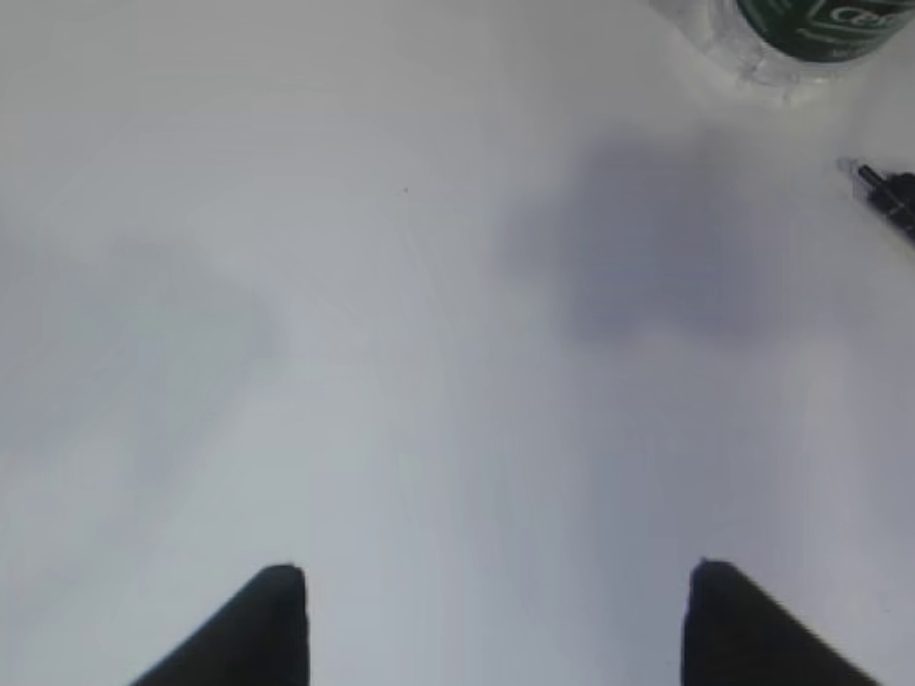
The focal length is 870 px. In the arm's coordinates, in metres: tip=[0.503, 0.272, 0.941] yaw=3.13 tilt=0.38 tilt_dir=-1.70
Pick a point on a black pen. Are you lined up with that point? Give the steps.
Black pen: at (901, 199)
Where the gripper would land: (463, 500)
Offset right in the image ≈ 0.142 m
Offset up in the image ≈ 0.101 m
Image right, in the arm's axes = (cos(yaw), sin(yaw)) = (cos(3.13), sin(3.13)) = (-1.000, 0.012)
Image up, in the arm's axes = (-sin(yaw), cos(yaw)) = (-0.012, -1.000)
Move = offset right · image right + offset up · image up = 0.142 · (-1.000, 0.012) + 0.101 · (-0.012, -1.000) = (-0.143, -0.099) m
Goal = tip + move = (0.503, 0.272) + (-0.143, -0.099) = (0.360, 0.173) m
Length of the move = √((-0.143)² + (-0.099)²) = 0.174 m
Lined up (within 0.02 m)? 0.174 ≥ 0.02, so no
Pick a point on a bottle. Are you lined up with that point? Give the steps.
Bottle: at (775, 43)
Where the gripper would land: (463, 500)
Offset right in the image ≈ 0.095 m
Offset up in the image ≈ 0.145 m
Image right, in the arm's axes = (cos(yaw), sin(yaw)) = (cos(3.13), sin(3.13)) = (-1.000, 0.012)
Image up, in the arm's axes = (-sin(yaw), cos(yaw)) = (-0.012, -1.000)
Move = offset right · image right + offset up · image up = 0.095 · (-1.000, 0.012) + 0.145 · (-0.012, -1.000) = (-0.097, -0.144) m
Goal = tip + move = (0.503, 0.272) + (-0.097, -0.144) = (0.406, 0.128) m
Length of the move = √((-0.097)² + (-0.144)²) = 0.174 m
Lined up (within 0.02 m)? 0.174 ≥ 0.02, so no
